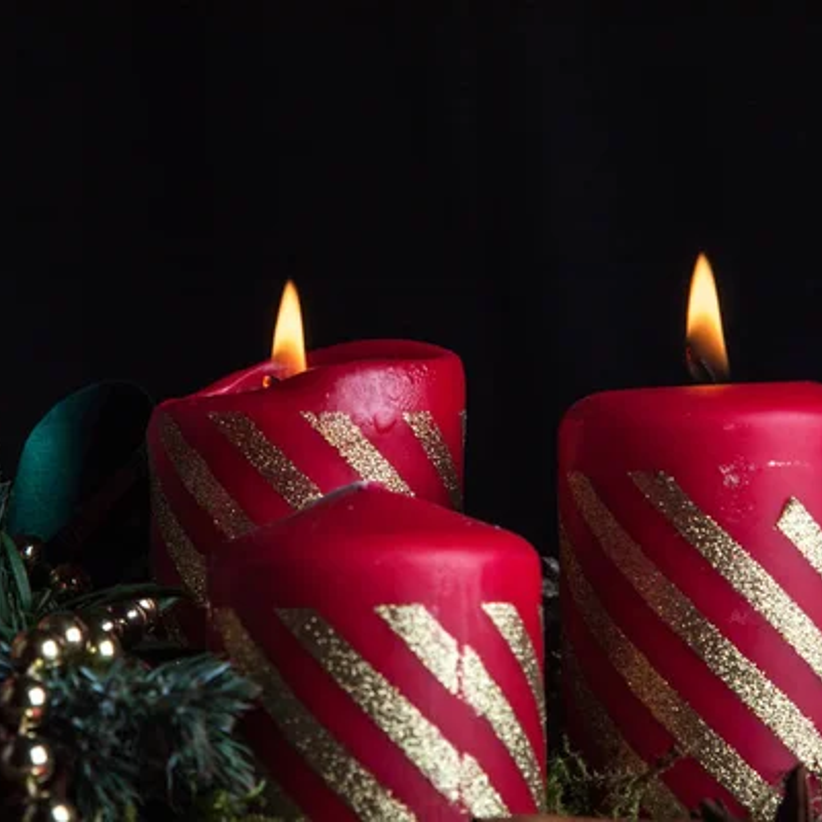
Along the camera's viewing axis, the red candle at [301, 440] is 556 millimeters out.
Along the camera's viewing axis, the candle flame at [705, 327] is 569 millimeters out.
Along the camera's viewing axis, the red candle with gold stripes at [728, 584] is 529 millimeters out.
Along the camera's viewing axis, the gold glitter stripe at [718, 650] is 530 millimeters out.
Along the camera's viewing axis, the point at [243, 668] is 498 millimeters out.
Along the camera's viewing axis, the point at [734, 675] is 530 millimeters out.
